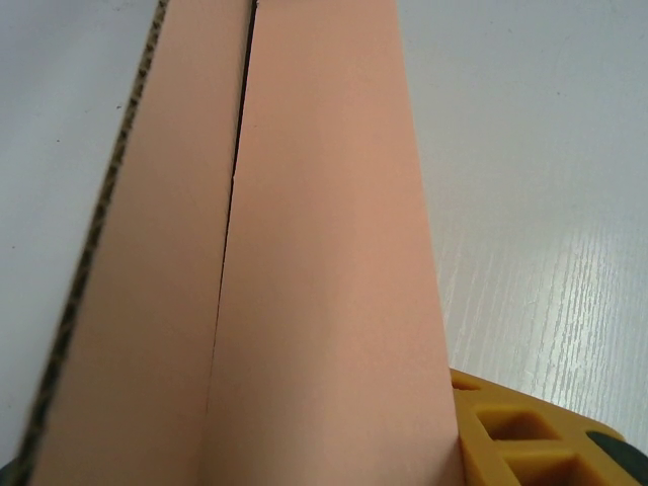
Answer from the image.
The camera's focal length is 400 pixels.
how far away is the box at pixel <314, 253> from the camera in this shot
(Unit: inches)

The box at pixel <314, 253> sits about 2.9 in away.

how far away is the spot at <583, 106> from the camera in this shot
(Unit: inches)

The spot at <583, 106> sits about 8.2 in away.

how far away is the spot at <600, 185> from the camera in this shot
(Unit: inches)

The spot at <600, 185> sits about 7.5 in away.

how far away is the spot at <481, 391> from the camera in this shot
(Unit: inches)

The spot at <481, 391> sits about 2.9 in away.

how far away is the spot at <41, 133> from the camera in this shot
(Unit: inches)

The spot at <41, 133> sits about 9.3 in away.

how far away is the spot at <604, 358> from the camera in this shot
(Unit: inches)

The spot at <604, 358> sits about 6.4 in away.

